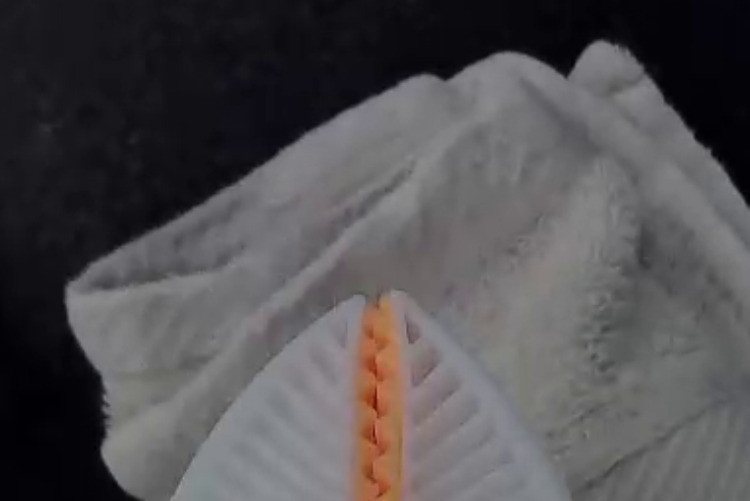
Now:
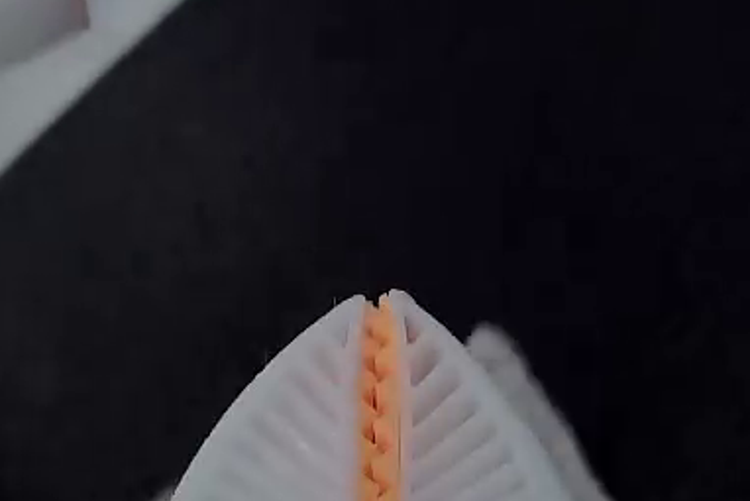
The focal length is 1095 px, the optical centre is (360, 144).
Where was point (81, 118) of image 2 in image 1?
out of view
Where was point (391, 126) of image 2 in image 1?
out of view
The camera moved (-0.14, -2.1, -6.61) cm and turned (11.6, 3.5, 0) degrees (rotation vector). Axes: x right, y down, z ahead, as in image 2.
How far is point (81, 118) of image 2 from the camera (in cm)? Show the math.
In image 1: out of view, so can't triangulate
Estimated depth ≈ 48.7 cm
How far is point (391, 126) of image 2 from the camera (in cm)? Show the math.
In image 1: out of view, so can't triangulate
Estimated depth ≈ 36.7 cm
